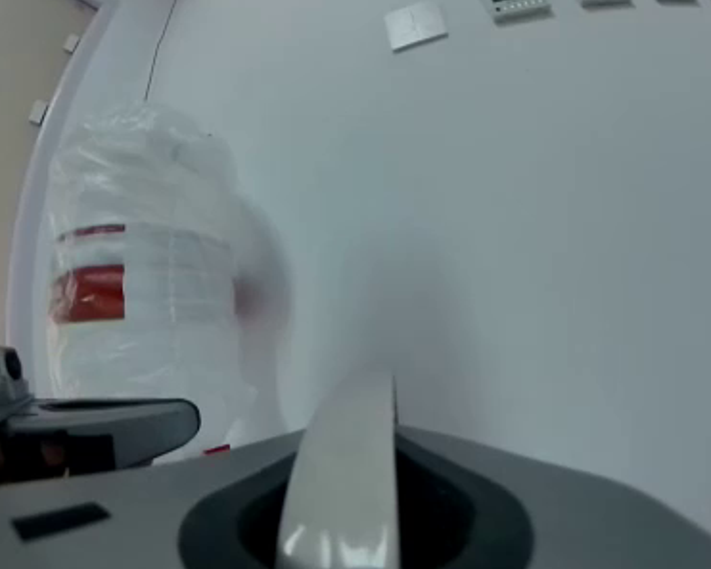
Judging from the image, how far is the handle at [342, 514] from pixel [480, 437]? In meters, please.
Answer:
0.288 m.
Looking at this photo, what's the depth of the handle at [342, 514]? In meters, please.
Answer:
0.051 m.
Give the depth of pixel [529, 173] relative to the camera. In meters, please.
Answer:
0.276 m.
Could you estimate how far pixel [190, 165] is from the camera? In meters, please.
Answer:
0.274 m.
Pixel [577, 96] — depth? In meters, please.
Answer:
0.251 m.
Pixel [480, 437] is how far from the camera? In meters, please.
Answer:
0.276 m.
